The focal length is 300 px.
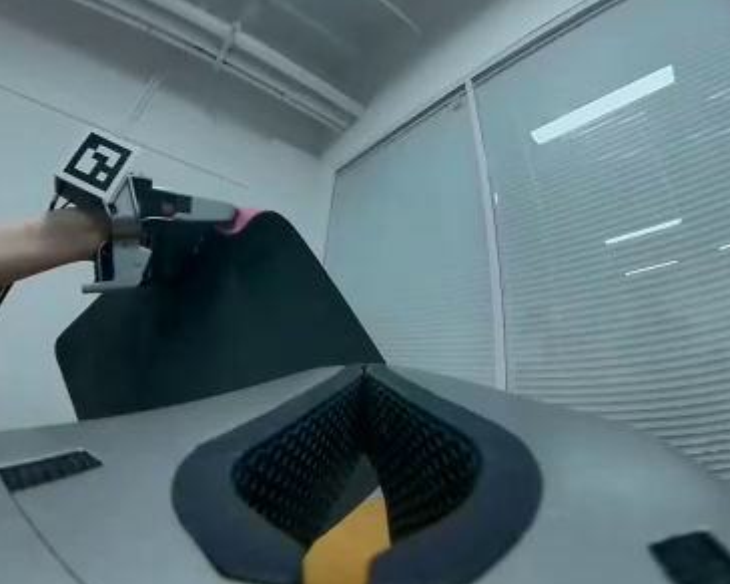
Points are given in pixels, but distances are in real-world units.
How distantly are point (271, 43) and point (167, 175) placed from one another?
1367 millimetres

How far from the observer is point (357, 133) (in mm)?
1727

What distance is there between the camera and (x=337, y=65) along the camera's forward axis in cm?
199.0

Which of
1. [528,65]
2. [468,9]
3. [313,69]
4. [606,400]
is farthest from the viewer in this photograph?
[313,69]

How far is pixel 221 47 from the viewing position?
1257mm

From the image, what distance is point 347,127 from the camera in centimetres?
183.4

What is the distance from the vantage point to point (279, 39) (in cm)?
178.4

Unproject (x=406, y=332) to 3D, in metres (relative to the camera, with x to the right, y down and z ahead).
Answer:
(0.154, 0.154, 1.162)

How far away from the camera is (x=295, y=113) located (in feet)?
6.52

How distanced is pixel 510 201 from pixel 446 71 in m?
0.84

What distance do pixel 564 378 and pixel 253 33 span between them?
2768 mm

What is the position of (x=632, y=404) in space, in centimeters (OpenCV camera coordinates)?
(59.6, 28.8, 56.1)

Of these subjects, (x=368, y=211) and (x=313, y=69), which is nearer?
(x=368, y=211)

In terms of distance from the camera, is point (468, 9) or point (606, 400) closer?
point (606, 400)

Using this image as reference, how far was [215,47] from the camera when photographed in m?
1.25

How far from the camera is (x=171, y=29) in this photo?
1086 mm

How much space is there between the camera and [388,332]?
48.78 inches

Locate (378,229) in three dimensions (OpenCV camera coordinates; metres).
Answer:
(0.061, -0.290, 1.411)

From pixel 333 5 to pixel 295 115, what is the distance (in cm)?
89.6

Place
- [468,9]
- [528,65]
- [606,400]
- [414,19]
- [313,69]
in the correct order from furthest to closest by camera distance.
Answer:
1. [313,69]
2. [414,19]
3. [468,9]
4. [528,65]
5. [606,400]

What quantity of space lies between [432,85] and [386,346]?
1.26m

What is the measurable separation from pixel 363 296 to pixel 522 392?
79.7cm
